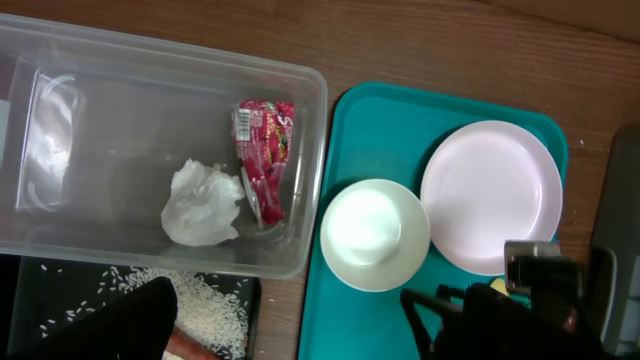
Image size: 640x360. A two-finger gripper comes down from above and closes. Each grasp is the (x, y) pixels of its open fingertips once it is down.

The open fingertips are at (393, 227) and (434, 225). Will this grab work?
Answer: Yes

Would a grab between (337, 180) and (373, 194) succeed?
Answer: No

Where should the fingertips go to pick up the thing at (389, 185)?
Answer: [[378, 256], [401, 288]]

